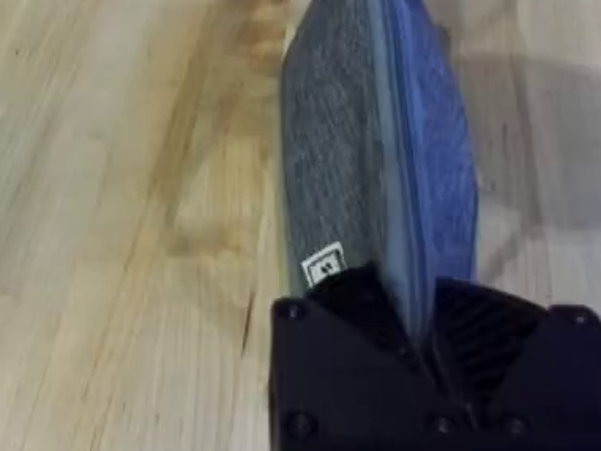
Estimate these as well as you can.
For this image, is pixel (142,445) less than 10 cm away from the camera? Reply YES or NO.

NO

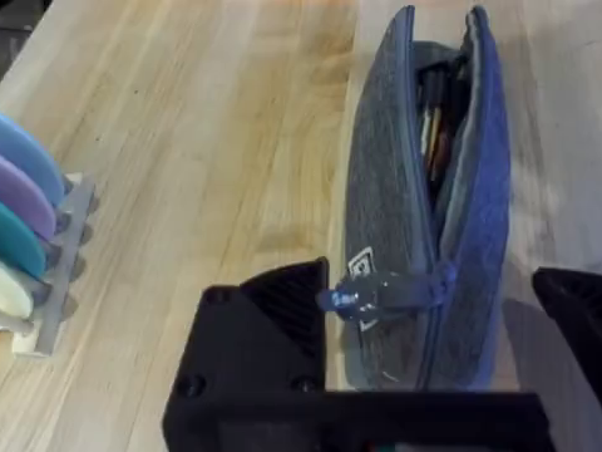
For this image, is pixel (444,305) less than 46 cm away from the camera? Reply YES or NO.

YES

